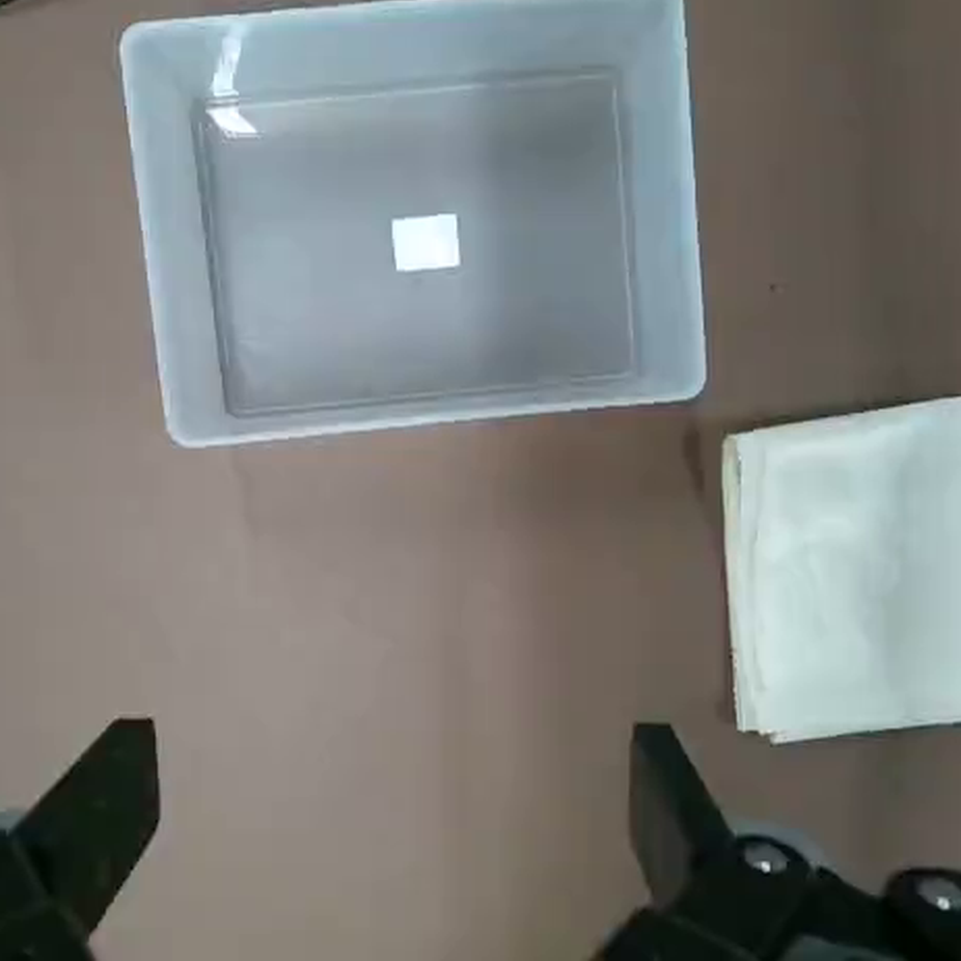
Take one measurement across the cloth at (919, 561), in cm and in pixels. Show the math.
Physical size ≈ 23.9 cm
Endpoints: (906, 408), (934, 723)
Size in pixels = √((934 − 906)² + (723 − 408)²) = 316 px
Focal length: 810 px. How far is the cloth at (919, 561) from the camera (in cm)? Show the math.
Depth = focal length × physical size ÷ size in pixels = 810 × 23.9 ÷ 316 = 61.3 cm
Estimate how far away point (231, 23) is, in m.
0.45
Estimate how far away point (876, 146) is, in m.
0.57
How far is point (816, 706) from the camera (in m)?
0.60
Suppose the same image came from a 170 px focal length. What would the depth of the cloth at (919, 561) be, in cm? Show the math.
Depth = focal length × physical size ÷ size in pixels = 170 × 23.9 ÷ 316 = 12.9 cm
